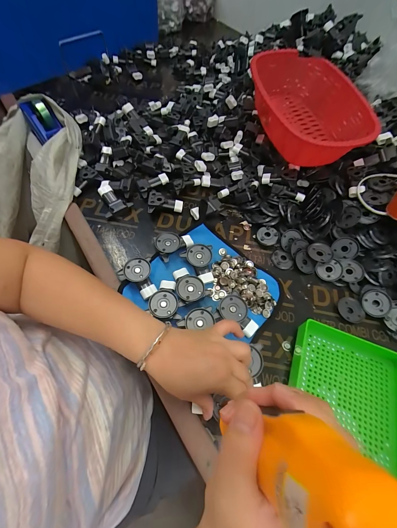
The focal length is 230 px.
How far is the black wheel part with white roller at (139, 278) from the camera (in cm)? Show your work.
Endpoints: (128, 260), (156, 292)
Real size ≈ 6.8 cm
Size in the image = sqrt((156 - 128)^2 + (292 - 260)^2) = 43 px
Depth = focal length * real size / size in the image = 230 * 6.8 / 43 = 36.4 cm
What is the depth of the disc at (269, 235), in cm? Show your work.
Endpoints: (255, 236), (279, 236)
Real size ≈ 4.4 cm
Size in the image = 279 - 255 = 24 px
Depth = focal length * real size / size in the image = 230 * 4.4 / 24 = 42.2 cm
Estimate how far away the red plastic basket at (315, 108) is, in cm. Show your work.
Endpoints: (257, 113), (375, 113)
Real size ≈ 23.7 cm
Size in the image = 375 - 257 = 118 px
Depth = focal length * real size / size in the image = 230 * 23.7 / 118 = 46.2 cm
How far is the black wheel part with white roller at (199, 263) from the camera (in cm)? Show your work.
Endpoints: (186, 248), (213, 281)
Real size ≈ 7.2 cm
Size in the image = sqrt((213 - 186)^2 + (281 - 248)^2) = 43 px
Depth = focal length * real size / size in the image = 230 * 7.2 / 43 = 38.5 cm
